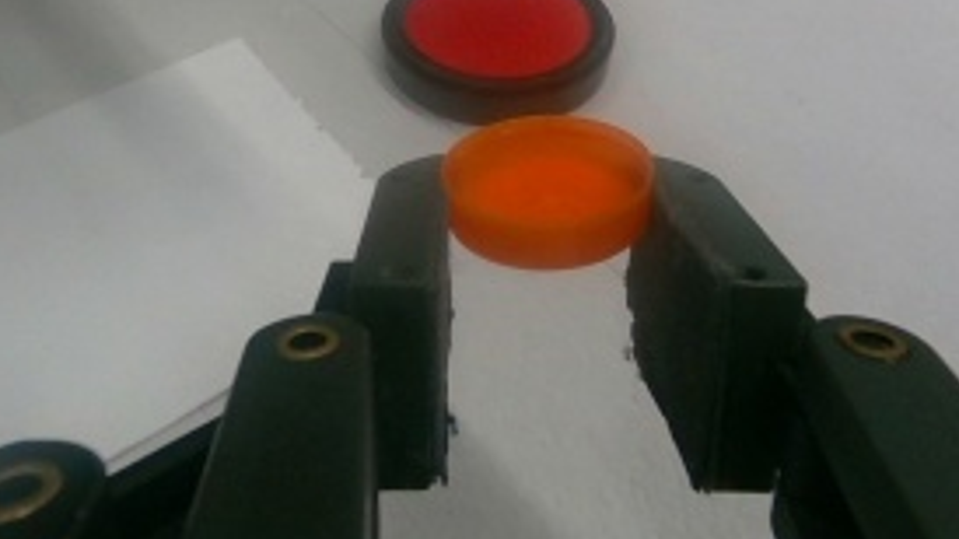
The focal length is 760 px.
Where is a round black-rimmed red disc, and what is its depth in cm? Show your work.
Location: (498, 29)
Endpoints: (386, 38), (610, 38)
Apparent size = 610 − 386 = 224 px
Actual size ≈ 6.4 cm
Distance from the camera = focal length × actual size ÷ apparent size = 760 × 6.4 ÷ 224 = 21.7 cm
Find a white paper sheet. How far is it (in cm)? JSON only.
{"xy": [29, 292], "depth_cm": 17.2}
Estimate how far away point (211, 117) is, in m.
0.212
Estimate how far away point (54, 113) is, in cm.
21.1
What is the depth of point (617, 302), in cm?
17.4
